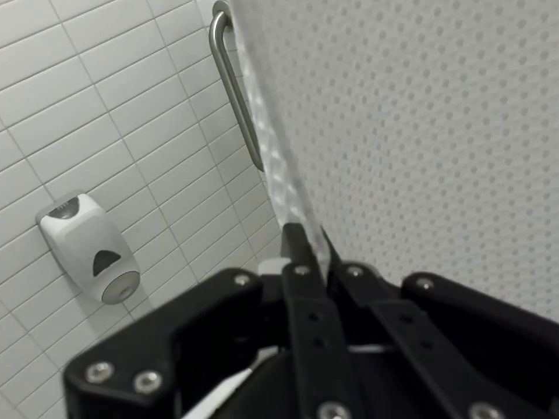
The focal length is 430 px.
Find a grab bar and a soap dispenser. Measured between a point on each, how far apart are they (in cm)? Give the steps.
Grab bar: pixel (235, 92), depth ≈ 120.2 cm
Soap dispenser: pixel (89, 249), depth ≈ 103.4 cm
Offset across the image ≈ 55.5 cm
Depth offset = 120.2 − 103.4 = 16.8 cm
Straight-line distance = √(offset across the image² + depth offset²) = √(55.5² + 16.8²) = 58.0 cm
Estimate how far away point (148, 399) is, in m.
0.087
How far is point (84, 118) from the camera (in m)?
1.060
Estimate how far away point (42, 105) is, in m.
0.997
